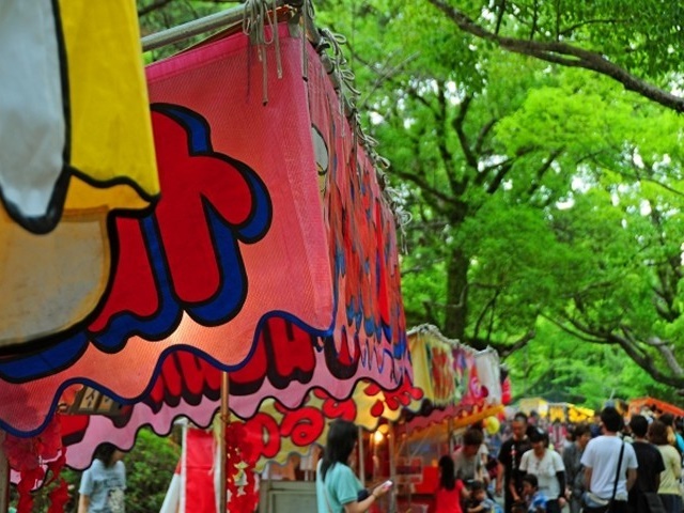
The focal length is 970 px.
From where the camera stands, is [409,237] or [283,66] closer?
[283,66]

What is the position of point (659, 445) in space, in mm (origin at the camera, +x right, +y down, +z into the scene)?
(3520, 2088, 10688)

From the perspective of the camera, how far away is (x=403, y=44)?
50.2 ft

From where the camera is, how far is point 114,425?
7035 millimetres

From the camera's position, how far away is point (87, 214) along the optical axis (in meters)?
1.85

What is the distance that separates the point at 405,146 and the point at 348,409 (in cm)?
1479

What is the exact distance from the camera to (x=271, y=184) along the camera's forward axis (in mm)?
3219

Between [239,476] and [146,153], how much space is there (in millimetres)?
6561

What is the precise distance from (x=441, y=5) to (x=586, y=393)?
56.6m

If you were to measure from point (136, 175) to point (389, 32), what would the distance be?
17.6 m

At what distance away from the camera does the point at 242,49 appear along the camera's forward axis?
127 inches

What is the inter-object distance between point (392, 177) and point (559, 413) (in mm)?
27843

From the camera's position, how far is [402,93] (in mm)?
22922

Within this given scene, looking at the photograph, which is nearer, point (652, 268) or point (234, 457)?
point (234, 457)

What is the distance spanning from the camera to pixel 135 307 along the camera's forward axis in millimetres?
3604

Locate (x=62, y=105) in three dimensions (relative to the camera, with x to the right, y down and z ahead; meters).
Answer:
(-0.45, -0.24, 1.55)

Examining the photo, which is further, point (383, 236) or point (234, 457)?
point (234, 457)

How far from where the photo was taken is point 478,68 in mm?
12305

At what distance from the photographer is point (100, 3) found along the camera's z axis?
174cm

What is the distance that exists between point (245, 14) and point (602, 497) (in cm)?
773

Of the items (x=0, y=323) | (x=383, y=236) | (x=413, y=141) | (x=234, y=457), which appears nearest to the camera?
(x=0, y=323)

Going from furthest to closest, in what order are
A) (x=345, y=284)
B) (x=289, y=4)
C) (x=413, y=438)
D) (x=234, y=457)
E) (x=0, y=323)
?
(x=413, y=438) → (x=234, y=457) → (x=345, y=284) → (x=289, y=4) → (x=0, y=323)

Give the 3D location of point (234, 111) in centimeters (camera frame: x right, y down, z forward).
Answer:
(-37, -49, 329)
